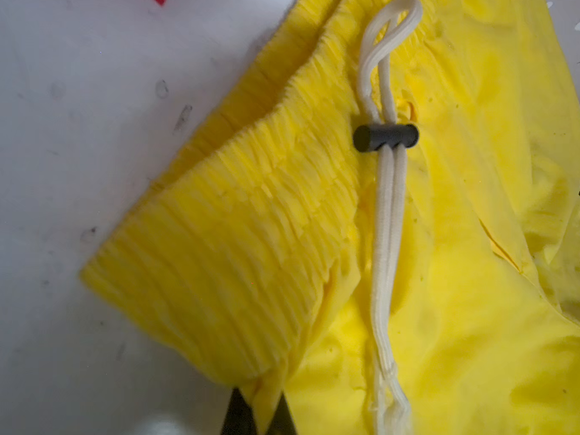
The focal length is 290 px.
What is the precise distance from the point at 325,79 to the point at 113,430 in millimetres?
135

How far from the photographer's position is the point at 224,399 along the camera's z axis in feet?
0.34

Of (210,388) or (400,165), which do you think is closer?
(210,388)

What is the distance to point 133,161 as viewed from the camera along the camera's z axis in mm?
82

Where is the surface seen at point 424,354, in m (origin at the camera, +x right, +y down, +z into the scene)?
(0.064, 0.063, 0.150)

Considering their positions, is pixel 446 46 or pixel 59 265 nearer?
pixel 59 265

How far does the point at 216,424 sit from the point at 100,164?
3.60 inches

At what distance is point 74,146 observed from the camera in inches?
2.86

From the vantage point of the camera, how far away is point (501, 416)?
0.19m

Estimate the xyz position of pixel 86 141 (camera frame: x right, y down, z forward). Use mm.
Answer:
(-58, -20, 75)

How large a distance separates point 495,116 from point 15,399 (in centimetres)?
28.2

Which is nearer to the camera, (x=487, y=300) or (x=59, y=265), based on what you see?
(x=59, y=265)

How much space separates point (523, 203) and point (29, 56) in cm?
31.0

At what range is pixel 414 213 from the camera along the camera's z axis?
0.457ft

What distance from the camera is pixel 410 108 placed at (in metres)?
0.15

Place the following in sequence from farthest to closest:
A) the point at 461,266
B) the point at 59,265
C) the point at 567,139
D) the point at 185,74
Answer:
the point at 567,139 > the point at 461,266 > the point at 185,74 > the point at 59,265

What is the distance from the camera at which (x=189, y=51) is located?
0.09 meters

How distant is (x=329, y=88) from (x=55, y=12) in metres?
0.09

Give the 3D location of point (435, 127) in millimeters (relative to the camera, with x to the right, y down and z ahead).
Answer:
(77, -46, 166)

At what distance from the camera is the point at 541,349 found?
8.01 inches

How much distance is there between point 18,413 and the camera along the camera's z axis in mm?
65

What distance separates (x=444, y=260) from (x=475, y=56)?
139 millimetres

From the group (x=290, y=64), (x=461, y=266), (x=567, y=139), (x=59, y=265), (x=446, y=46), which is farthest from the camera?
(x=567, y=139)
